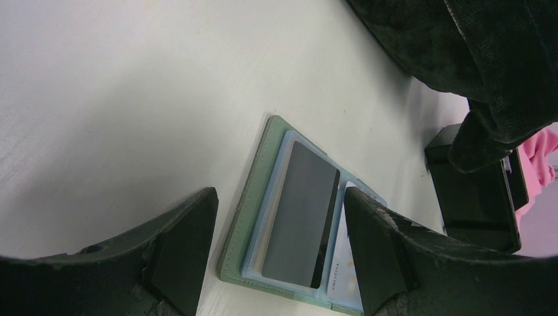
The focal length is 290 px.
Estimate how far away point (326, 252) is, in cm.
19.6
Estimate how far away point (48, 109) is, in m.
0.11
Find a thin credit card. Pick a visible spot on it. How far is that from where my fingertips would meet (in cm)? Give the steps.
Where the fingertips would meet: pixel (279, 194), depth: about 14.9 cm
Thin credit card: pixel (299, 238), depth: about 18.0 cm
Ahead = object depth - fingertip depth = 18.0 - 14.9 = 3.1 cm
Right of the fingertips: about 1.2 cm
Down from the fingertips: about 3.2 cm
Distance = sqrt(ahead^2 + right^2 + down^2) = sqrt(3.1^2 + 1.2^2 + 3.2^2) = 4.6 cm
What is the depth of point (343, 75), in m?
0.25
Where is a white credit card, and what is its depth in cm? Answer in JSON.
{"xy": [343, 292], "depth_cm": 20.6}
